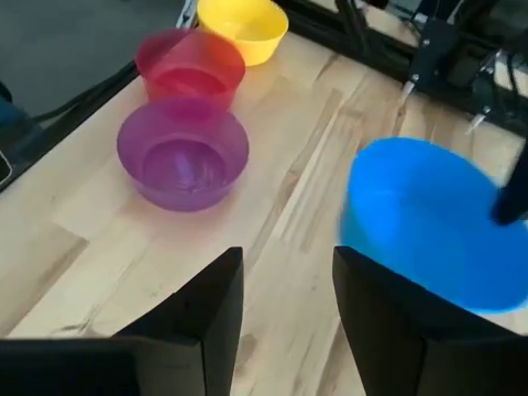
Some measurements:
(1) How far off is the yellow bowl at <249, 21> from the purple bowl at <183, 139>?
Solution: 23.4 centimetres
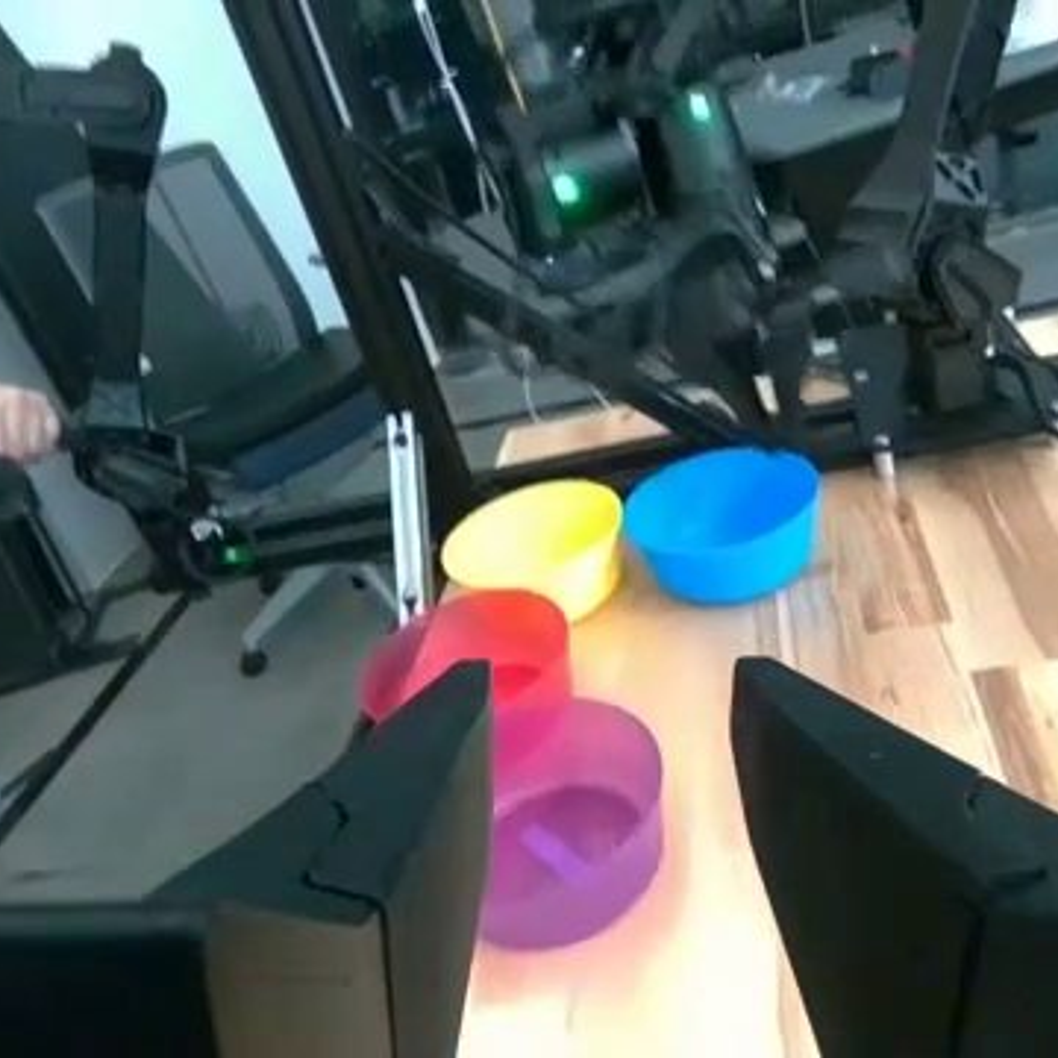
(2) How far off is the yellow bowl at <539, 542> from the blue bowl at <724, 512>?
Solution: 12.5 centimetres
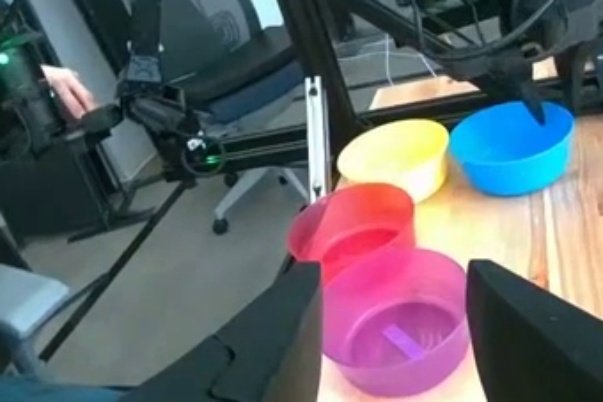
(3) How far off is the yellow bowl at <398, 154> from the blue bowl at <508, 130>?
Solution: 12.0 centimetres
